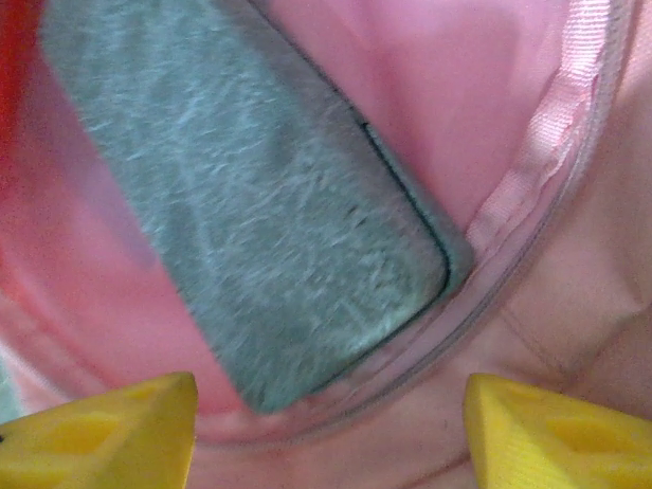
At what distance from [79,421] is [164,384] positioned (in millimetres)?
16

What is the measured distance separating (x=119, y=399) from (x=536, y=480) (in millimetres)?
73

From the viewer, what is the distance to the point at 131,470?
6.6 centimetres

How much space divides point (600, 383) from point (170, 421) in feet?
0.317

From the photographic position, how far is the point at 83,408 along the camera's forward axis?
7.4cm

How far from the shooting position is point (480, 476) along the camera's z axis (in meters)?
0.086

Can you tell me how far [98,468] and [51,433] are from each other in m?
0.017

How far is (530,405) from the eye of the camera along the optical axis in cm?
7.4

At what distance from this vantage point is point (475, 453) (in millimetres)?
88

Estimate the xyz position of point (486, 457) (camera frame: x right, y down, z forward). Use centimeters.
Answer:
(3.2, 4.2, 8.2)

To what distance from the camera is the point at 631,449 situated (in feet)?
0.204

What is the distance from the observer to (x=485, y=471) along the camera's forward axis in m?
0.083

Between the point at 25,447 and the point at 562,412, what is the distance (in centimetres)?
8.7

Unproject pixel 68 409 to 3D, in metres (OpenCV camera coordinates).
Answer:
(-0.046, 0.029, 0.074)

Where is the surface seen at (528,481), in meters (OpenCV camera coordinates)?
(0.032, 0.037, 0.065)

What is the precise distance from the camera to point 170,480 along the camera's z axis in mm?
81

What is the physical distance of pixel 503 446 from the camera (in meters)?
0.074
